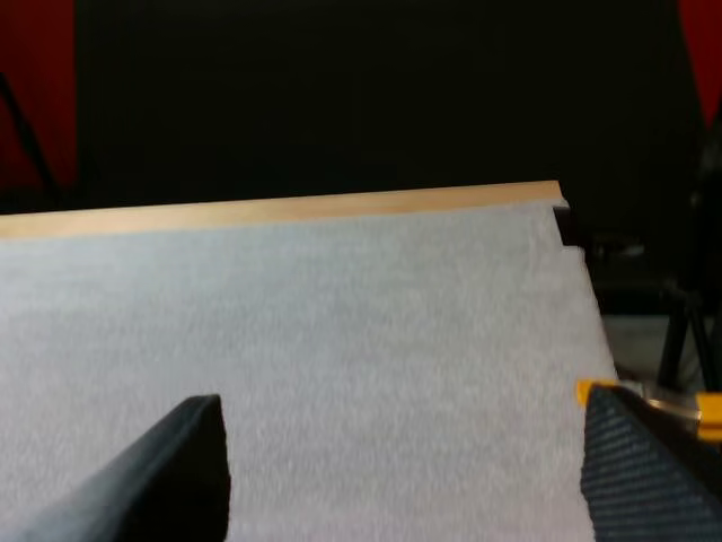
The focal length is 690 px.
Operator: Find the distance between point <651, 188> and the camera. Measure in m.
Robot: Around 1.351 m.
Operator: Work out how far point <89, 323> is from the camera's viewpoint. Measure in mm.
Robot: Estimated at 747 mm.
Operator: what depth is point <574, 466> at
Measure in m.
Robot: 0.558 m from the camera.
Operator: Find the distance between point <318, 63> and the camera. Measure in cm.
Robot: 128.4 cm or so.
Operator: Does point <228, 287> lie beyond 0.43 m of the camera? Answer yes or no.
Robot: yes
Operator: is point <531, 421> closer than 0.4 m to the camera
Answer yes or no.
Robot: no
